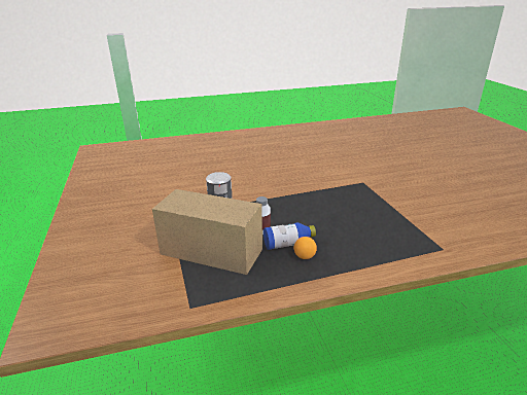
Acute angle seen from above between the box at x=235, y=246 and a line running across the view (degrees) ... 20
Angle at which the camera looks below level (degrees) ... 29
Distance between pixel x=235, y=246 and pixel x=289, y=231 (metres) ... 0.167
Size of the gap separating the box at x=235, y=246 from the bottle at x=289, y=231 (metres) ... 0.012
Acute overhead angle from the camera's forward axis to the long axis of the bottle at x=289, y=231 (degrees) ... 76
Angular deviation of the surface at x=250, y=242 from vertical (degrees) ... 0
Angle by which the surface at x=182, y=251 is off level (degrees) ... 90
